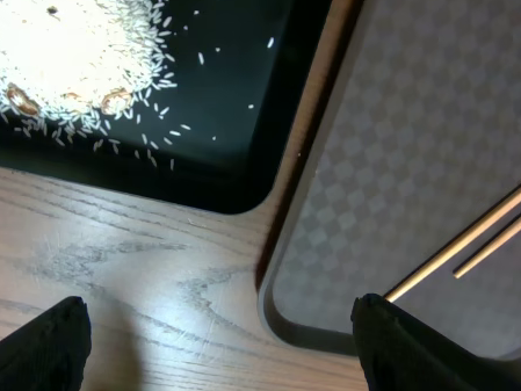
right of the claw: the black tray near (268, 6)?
Yes
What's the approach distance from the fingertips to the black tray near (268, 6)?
~183 millimeters
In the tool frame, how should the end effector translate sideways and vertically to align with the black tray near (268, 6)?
Right 31 millimeters, then up 68 millimeters
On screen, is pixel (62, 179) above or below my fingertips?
Above
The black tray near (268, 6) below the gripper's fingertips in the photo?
No
